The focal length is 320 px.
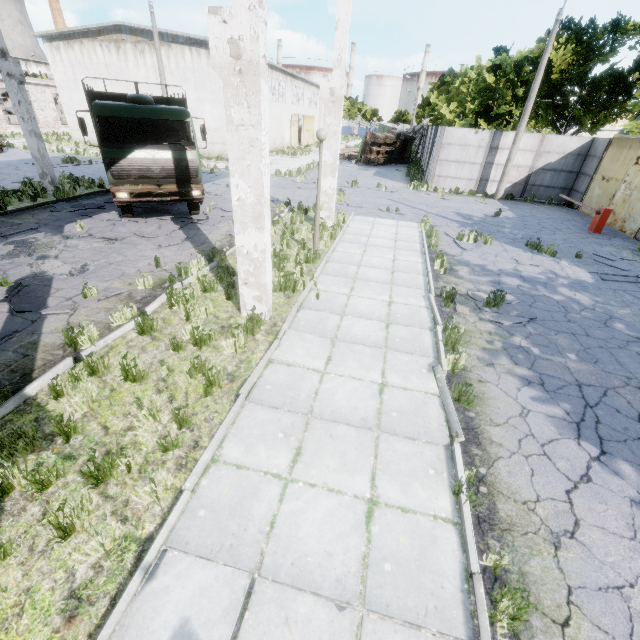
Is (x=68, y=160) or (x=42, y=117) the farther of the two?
(x=42, y=117)

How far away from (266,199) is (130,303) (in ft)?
11.5

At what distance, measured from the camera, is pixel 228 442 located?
4.23 meters

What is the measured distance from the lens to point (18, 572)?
2.94 metres

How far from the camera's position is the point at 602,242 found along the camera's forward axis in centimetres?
1353

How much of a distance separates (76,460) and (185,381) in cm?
159

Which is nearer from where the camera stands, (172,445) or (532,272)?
(172,445)

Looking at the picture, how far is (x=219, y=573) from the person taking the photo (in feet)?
9.79

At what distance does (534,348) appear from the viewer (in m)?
6.52

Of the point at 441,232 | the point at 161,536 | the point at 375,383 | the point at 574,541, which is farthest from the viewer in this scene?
the point at 441,232

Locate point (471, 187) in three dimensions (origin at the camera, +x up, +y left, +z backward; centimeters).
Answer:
(884, -1011, -2136)

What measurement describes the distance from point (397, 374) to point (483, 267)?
656 cm

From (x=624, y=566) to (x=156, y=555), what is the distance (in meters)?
4.72

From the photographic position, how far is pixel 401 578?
308 centimetres

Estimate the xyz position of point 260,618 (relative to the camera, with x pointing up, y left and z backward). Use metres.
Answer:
(-2.55, 0.51, -2.73)

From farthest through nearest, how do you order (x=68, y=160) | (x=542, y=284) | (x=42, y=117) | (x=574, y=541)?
1. (x=42, y=117)
2. (x=68, y=160)
3. (x=542, y=284)
4. (x=574, y=541)

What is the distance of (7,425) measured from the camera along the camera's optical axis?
424 cm

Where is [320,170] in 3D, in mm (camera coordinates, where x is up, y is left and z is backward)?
(4197, -14, -8984)

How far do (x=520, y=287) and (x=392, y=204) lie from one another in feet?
32.7

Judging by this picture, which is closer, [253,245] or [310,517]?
[310,517]

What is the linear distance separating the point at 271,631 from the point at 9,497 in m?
3.15

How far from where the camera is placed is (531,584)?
311 centimetres

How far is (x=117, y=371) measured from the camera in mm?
5219
